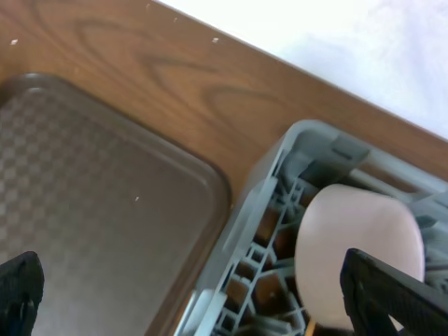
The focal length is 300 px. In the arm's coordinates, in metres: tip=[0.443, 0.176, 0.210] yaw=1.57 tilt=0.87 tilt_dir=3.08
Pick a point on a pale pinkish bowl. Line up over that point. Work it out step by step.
Pale pinkish bowl: pixel (361, 237)
Spot straight below the gripper: (170, 298)
Gap right in the picture ≈ 0.133 m
Gap up in the picture ≈ 0.038 m
Picture right, in the arm's axes = (cos(yaw), sin(yaw)) = (cos(1.57), sin(1.57)) = (0.001, 1.000)
Picture up, in the arm's axes = (-sin(yaw), cos(yaw)) = (-1.000, 0.001)
Move = gap right × picture right + gap up × picture up = 0.133 × (0.001, 1.000) + 0.038 × (-1.000, 0.001) = (-0.038, 0.133) m
Target = tip + move = (0.443, 0.176) + (-0.038, 0.133) = (0.405, 0.309) m
Length of the move = √((-0.038)² + 0.133²) = 0.138 m
Lined up already (within 0.02 m)? 0.138 ≥ 0.02, so no
